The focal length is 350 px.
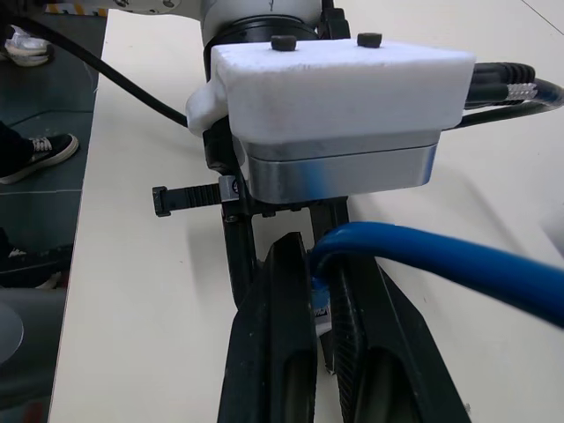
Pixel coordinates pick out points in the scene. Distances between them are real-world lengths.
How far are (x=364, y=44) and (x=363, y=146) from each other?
26 mm

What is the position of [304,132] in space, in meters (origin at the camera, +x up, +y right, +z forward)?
(0.015, 0.005, 0.066)

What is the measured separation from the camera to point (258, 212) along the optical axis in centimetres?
12.6

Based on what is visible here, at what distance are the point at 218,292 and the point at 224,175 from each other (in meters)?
0.066

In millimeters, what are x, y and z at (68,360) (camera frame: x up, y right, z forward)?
(-66, -95, 155)

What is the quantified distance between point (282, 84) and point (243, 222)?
0.256ft

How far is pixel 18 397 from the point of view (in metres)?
0.292

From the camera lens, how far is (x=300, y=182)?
2.84 inches

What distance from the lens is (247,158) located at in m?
0.074

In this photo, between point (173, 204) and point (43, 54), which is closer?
point (173, 204)

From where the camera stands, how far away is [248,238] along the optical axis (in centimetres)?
13.5

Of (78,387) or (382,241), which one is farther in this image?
(78,387)

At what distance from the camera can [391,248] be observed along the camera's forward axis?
0.208 feet

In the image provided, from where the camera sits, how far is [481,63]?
0.270 feet

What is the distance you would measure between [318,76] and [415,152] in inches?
1.07

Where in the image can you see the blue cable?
(441, 256)

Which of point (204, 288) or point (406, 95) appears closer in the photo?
point (406, 95)

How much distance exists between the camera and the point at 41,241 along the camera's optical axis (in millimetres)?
893
